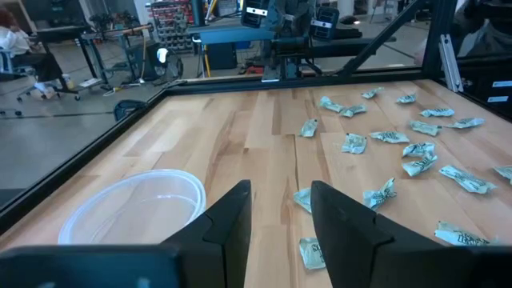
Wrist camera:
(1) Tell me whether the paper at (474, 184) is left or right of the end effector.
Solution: right
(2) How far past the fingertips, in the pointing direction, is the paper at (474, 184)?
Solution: approximately 12.9 centimetres
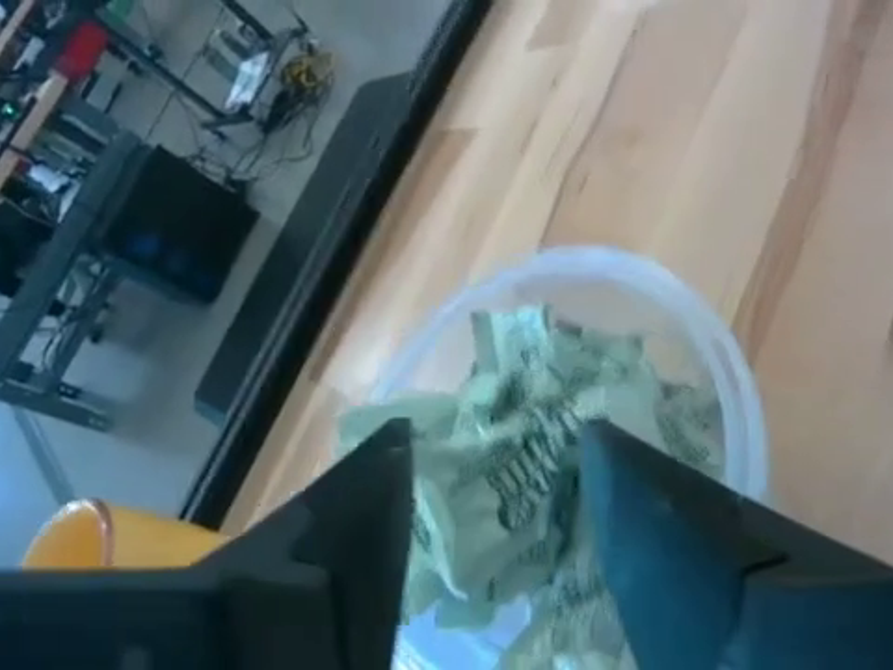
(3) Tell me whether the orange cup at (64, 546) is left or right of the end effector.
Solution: left
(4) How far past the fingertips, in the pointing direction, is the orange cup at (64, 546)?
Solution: approximately 9.6 centimetres
